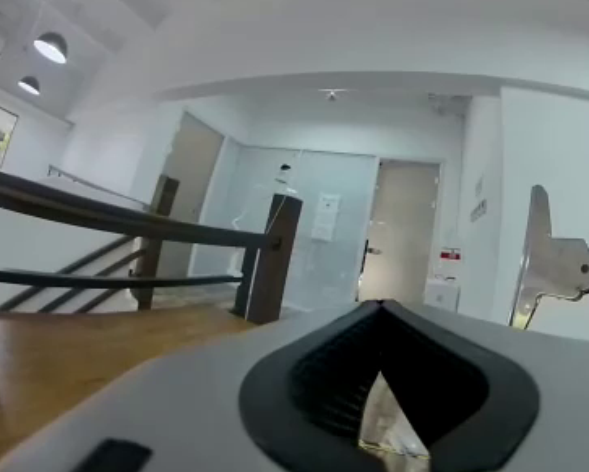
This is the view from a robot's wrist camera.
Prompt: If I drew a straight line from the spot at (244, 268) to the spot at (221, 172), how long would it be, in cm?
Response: 313 cm

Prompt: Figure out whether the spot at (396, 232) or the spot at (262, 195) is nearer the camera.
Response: The spot at (396, 232)

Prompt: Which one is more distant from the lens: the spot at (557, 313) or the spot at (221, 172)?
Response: The spot at (221, 172)

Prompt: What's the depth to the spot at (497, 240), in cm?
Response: 97 cm

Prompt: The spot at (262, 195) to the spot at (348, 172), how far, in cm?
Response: 146 cm

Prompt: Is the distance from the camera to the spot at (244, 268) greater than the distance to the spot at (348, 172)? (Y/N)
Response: N

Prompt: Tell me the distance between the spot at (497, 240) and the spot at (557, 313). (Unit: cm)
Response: 52 cm

